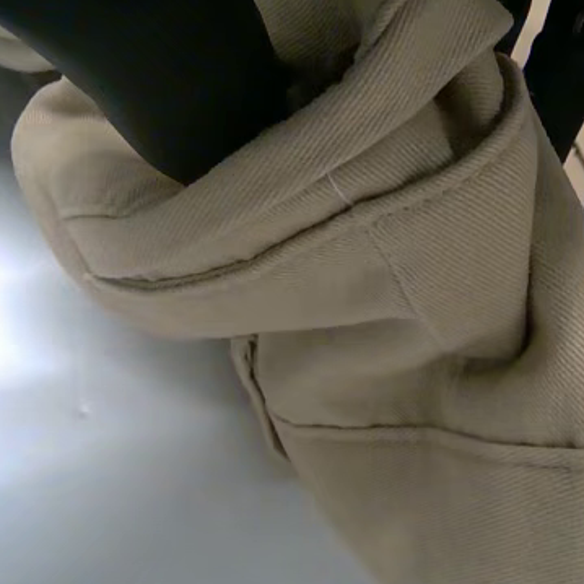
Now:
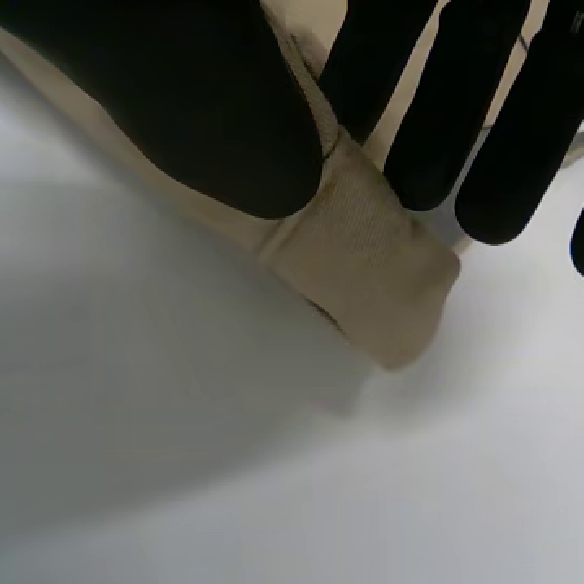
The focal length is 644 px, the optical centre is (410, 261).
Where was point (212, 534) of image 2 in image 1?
out of view
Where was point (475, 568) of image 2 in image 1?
out of view
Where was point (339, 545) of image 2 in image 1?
out of view
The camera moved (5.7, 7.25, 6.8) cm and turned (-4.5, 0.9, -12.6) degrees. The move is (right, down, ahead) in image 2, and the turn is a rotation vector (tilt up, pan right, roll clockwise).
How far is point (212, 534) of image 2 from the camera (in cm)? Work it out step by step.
Match in image 1: out of view, so can't triangulate
Estimated depth ≈ 12.8 cm
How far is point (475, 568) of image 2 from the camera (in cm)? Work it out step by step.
Match in image 1: out of view, so can't triangulate
Estimated depth ≈ 16.7 cm
